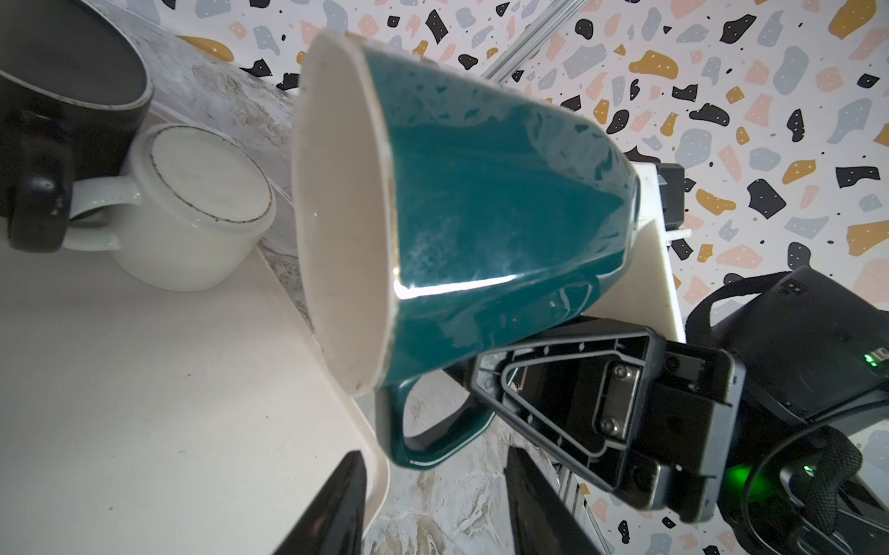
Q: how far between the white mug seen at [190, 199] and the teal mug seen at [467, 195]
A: Roughly 0.196m.
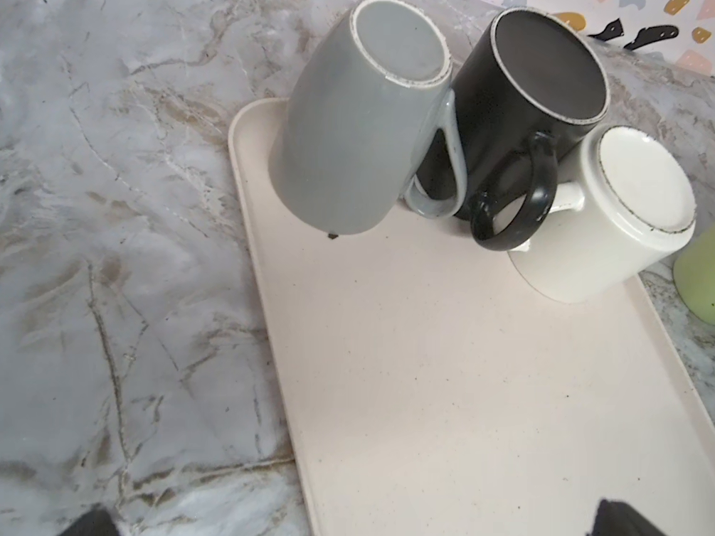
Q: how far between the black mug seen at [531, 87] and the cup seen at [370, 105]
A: Roughly 0.091m.
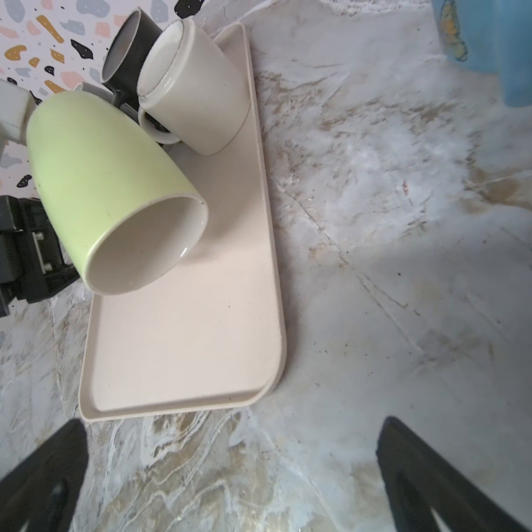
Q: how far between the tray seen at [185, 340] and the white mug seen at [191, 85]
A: Roughly 0.202m.
